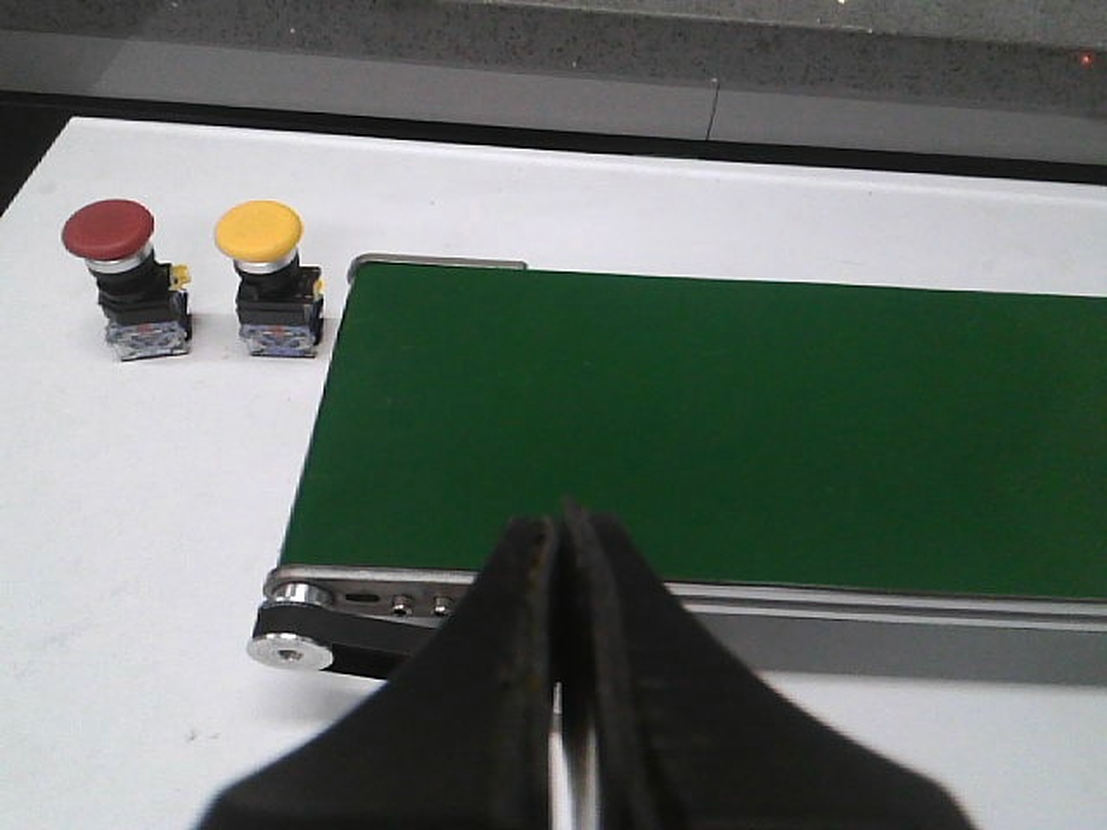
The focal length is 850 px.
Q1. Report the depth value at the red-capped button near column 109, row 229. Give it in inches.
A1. 15

